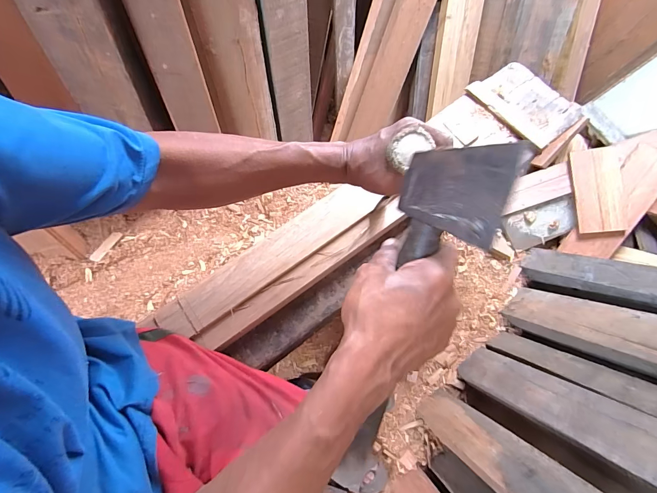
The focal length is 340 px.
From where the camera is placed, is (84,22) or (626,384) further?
(626,384)

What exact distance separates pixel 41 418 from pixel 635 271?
1.13 meters

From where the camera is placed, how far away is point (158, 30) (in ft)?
2.18

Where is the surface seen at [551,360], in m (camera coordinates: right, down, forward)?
(0.590, 0.301, 0.910)

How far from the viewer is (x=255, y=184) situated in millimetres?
392

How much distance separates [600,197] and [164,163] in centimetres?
129.3

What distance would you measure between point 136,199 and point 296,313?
0.32 meters

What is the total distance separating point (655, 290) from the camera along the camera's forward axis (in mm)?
778

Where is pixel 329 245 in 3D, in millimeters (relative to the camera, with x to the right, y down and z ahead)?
(1, -1, 565)

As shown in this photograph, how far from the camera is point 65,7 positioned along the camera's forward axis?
581 mm

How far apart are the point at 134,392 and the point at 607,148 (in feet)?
4.73

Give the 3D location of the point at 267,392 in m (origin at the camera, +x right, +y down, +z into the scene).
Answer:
(-0.087, 0.209, 0.492)

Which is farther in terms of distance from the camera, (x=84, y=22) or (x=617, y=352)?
(x=617, y=352)

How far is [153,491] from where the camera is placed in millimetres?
382

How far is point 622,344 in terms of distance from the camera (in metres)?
0.76

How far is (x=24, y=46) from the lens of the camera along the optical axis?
616 millimetres

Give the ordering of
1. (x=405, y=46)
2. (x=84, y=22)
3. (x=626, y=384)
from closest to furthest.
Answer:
1. (x=84, y=22)
2. (x=626, y=384)
3. (x=405, y=46)

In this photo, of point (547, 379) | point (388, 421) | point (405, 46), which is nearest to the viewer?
point (547, 379)

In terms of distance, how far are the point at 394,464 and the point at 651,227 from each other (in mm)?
1126

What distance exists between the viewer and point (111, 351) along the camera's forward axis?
40.7cm

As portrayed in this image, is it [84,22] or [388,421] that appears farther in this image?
[388,421]

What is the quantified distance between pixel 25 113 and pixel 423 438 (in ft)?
3.78

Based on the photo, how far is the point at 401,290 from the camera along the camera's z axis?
267 mm
